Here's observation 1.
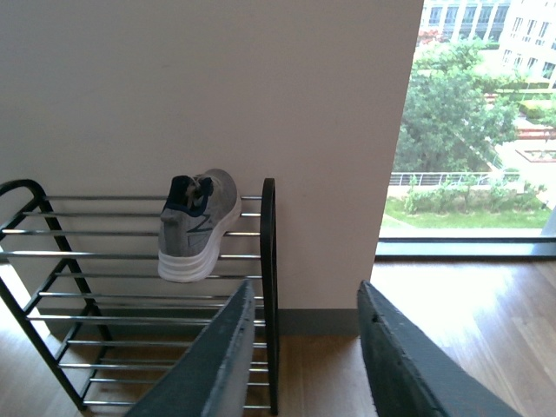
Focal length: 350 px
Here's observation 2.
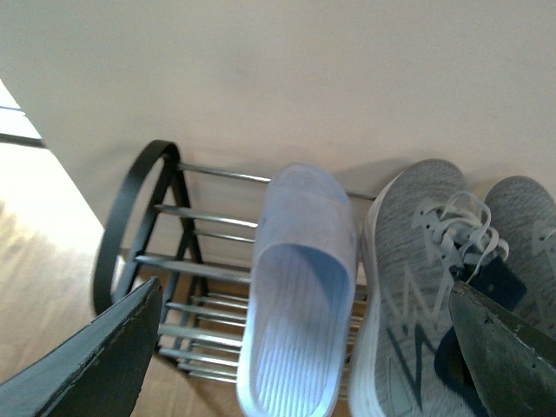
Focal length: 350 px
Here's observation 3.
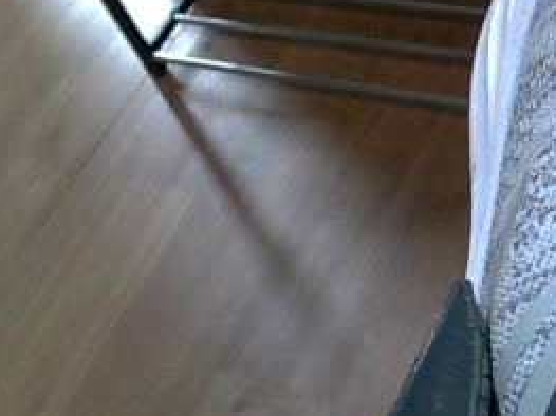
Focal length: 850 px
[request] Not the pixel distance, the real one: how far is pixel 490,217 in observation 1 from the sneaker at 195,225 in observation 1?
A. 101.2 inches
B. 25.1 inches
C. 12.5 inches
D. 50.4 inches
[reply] D. 50.4 inches
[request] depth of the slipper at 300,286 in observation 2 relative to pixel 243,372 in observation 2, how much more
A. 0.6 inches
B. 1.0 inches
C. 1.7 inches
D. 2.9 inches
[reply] C. 1.7 inches
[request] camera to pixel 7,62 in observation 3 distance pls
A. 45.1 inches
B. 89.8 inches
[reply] A. 45.1 inches
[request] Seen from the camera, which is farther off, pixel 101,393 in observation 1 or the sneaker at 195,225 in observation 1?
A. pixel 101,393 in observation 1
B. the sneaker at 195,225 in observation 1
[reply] A. pixel 101,393 in observation 1
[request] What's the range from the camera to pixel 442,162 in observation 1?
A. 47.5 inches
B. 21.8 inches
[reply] A. 47.5 inches
